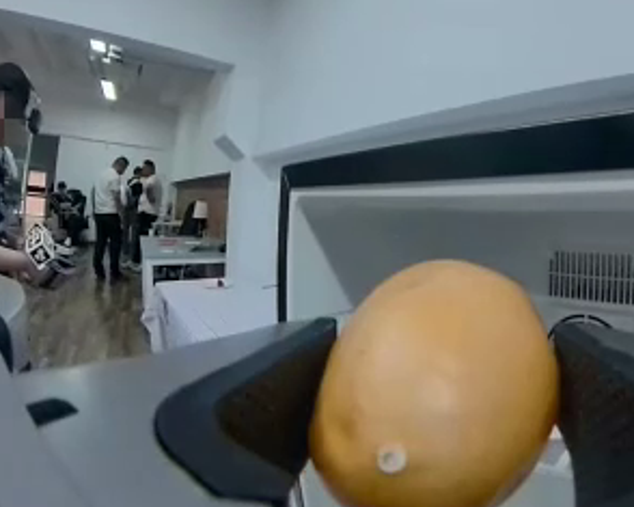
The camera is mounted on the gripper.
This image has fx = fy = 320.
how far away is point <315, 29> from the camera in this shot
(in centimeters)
It's about 157.7 centimeters away.
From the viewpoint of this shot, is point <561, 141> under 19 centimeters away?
yes
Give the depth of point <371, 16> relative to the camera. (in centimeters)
It's 116.1 centimeters away.
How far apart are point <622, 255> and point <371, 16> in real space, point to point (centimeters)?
Just about 139.9 centimeters.
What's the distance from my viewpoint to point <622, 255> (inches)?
8.4 inches from the camera.
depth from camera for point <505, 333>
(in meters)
0.069 meters, roughly.
